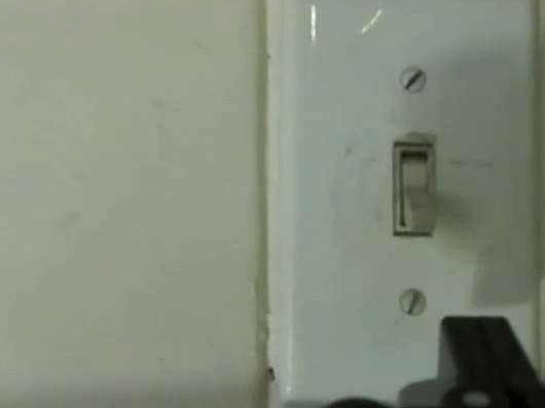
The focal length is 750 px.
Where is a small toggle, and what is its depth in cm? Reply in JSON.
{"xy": [419, 207], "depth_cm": 20.1}
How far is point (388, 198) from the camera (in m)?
0.20
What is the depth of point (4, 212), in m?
0.20
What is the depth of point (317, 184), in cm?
20.0
